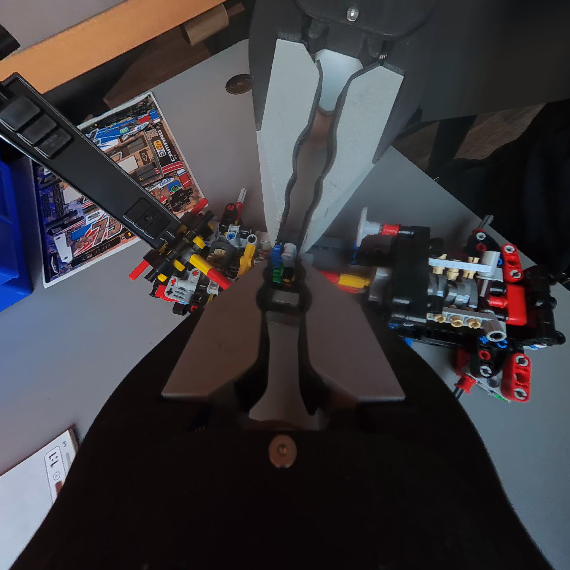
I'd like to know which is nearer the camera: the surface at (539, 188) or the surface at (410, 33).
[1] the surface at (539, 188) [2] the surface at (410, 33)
2
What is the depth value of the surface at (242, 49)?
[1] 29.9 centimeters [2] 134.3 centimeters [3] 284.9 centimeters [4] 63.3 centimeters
1
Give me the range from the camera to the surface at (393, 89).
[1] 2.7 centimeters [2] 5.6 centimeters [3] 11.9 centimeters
3
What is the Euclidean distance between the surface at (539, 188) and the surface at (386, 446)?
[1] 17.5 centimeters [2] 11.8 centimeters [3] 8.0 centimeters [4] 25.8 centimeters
4
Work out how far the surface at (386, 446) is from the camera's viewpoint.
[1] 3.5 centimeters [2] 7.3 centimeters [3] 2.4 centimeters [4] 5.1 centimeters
4
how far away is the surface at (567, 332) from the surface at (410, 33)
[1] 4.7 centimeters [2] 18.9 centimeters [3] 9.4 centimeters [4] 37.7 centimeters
2
